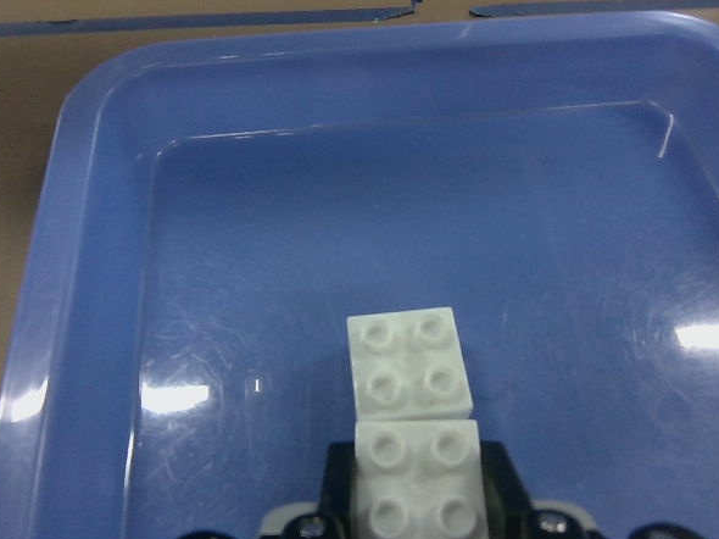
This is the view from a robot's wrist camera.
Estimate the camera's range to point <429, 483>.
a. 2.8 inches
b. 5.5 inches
b
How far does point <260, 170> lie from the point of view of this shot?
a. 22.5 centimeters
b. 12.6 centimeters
a
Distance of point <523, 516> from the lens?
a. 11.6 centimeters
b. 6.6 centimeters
a
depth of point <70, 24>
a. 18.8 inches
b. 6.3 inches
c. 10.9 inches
c
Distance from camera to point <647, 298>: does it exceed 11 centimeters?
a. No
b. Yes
b
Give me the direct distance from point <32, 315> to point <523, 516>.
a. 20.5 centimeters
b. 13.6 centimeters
b
